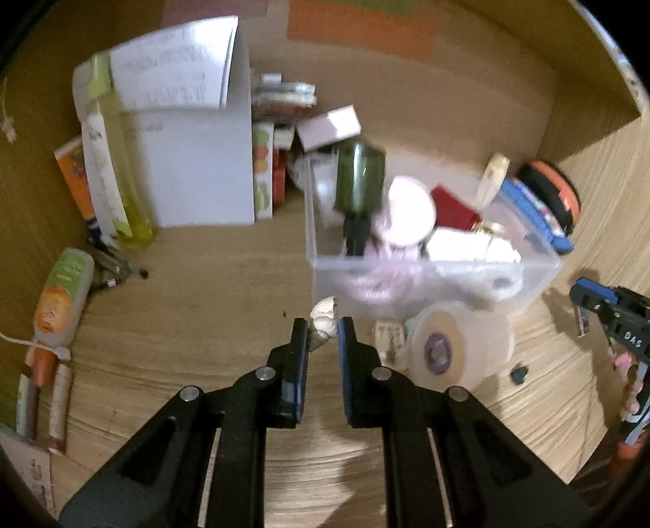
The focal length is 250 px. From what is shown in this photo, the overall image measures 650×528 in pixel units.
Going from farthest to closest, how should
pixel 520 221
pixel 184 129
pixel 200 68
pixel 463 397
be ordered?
pixel 520 221, pixel 184 129, pixel 200 68, pixel 463 397

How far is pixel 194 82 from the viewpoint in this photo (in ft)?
0.41

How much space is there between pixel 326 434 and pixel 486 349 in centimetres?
11.4

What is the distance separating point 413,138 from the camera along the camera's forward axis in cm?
34.4

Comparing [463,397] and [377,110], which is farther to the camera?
[377,110]

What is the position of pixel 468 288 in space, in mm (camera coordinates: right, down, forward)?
(115, 19, 177)

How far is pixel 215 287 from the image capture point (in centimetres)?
20.7

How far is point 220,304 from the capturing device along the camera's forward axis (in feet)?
0.64

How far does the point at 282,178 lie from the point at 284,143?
0.04m

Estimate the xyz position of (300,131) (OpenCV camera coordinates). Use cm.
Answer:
(-2.8, -15.3, 25.9)

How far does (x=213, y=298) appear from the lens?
0.20 m

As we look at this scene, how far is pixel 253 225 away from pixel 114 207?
161mm

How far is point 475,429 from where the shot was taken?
5.0cm

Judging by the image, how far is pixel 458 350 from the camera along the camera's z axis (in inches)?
4.94

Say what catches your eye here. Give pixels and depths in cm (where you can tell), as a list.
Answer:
- clear plastic bin (439, 276)
- green bottle (360, 183): 17.6 cm
- tape roll (451, 345): 13.3 cm

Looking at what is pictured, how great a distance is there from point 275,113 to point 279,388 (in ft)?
0.77

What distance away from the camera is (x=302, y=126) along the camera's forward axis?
0.26 metres

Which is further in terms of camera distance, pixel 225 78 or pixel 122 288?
pixel 122 288
